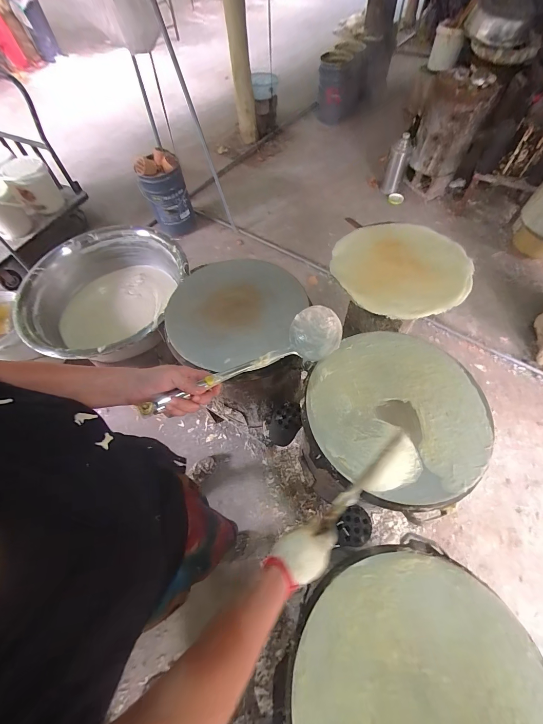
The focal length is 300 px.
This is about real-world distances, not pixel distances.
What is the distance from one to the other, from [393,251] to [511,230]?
198.3 cm

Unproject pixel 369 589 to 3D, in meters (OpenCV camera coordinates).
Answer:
(0.168, 0.387, 0.505)

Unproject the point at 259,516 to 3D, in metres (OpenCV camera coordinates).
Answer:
(-0.050, 0.663, 1.272)

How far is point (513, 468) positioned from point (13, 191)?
10.336ft

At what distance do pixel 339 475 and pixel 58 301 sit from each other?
44.37 inches

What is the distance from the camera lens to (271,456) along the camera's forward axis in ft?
4.590

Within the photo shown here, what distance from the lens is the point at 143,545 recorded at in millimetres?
448

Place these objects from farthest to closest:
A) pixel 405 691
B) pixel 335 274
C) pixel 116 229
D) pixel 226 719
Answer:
1. pixel 116 229
2. pixel 335 274
3. pixel 405 691
4. pixel 226 719

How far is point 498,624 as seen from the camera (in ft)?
1.558

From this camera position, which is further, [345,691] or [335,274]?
[335,274]

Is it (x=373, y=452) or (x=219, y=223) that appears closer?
(x=373, y=452)

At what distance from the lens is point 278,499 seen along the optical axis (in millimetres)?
1300

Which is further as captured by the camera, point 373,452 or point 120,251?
point 120,251

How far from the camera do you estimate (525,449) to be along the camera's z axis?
4.568ft

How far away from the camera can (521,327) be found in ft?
6.009

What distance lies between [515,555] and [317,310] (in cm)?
144.6

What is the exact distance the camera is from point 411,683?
0.450 metres

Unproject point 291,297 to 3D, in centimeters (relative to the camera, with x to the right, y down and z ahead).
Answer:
(5.3, -16.9, 77.8)

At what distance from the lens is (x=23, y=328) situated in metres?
0.891

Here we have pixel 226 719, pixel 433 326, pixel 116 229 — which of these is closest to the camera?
pixel 226 719

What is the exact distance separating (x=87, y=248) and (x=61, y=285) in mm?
166

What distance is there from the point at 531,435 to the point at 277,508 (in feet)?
4.115

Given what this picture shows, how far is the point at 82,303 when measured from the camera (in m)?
1.097
